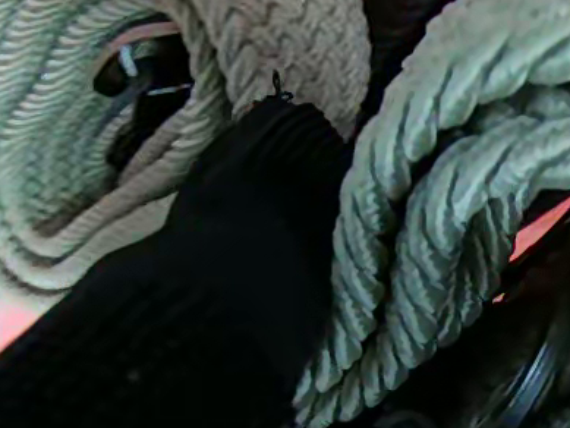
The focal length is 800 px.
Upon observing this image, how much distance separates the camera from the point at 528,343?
9.8 centimetres

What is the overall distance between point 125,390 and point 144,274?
1.2cm

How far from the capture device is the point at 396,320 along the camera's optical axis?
0.098 m

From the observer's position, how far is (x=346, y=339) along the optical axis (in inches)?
3.91

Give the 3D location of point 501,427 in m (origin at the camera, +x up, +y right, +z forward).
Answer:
(-0.027, 0.027, 0.096)

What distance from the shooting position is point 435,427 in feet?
0.335

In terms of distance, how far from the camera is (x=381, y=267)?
0.314ft

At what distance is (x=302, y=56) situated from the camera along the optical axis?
0.139 m

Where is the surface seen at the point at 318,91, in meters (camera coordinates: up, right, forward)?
(0.020, 0.006, 0.138)

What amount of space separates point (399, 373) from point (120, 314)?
0.040 m

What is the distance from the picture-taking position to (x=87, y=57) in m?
0.169

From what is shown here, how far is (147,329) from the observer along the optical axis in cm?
7.2

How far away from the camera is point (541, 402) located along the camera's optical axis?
3.79 inches

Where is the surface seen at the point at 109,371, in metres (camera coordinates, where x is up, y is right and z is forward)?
(-0.013, -0.014, 0.070)
